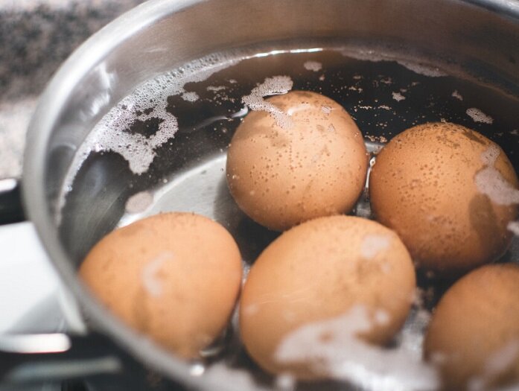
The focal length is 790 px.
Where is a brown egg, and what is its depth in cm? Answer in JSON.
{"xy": [325, 286], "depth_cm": 22.0}
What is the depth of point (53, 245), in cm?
20.3
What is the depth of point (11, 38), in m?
0.307
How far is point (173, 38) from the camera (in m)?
0.278
